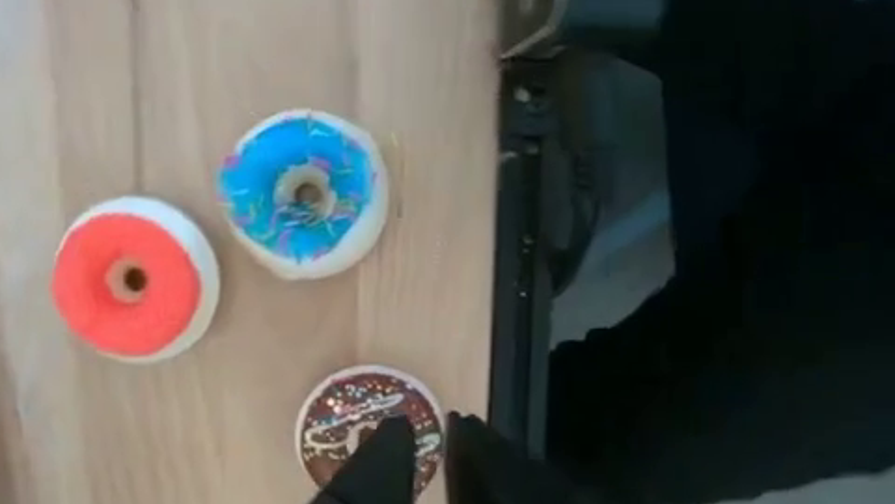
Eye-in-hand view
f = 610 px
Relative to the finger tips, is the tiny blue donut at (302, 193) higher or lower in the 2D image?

Higher.

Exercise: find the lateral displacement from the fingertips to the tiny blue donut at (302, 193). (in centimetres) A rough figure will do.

3 cm to the left.

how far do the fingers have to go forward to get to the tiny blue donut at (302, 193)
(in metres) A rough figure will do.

0.08 m.

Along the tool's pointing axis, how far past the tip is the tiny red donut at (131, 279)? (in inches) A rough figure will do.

3 in.

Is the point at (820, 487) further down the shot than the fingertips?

Yes.

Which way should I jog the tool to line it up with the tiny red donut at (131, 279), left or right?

Left.

